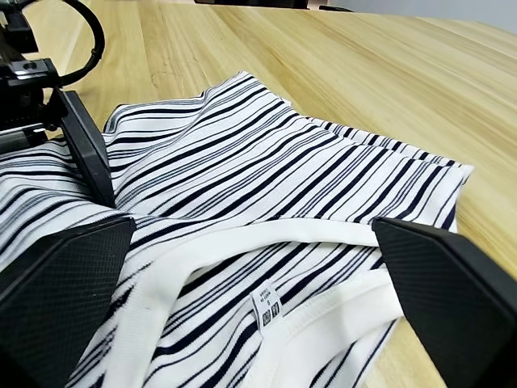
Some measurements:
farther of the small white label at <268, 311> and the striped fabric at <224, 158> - the striped fabric
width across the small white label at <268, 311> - 1.2 cm
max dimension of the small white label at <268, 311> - 1.8 cm
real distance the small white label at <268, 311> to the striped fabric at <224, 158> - 11.1 cm
